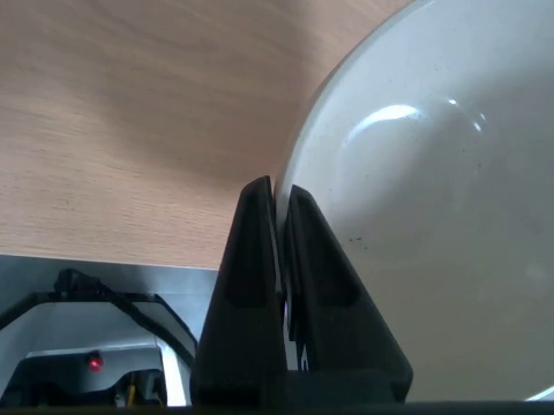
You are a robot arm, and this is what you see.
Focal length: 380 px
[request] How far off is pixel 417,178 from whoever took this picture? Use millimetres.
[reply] 186 millimetres.
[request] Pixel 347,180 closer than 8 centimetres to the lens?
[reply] No.
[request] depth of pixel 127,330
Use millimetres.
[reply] 702 millimetres.
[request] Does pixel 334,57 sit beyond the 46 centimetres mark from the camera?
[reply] No.
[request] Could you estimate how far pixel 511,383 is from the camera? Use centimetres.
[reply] 16.7 centimetres.
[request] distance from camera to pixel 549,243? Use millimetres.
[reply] 185 millimetres.
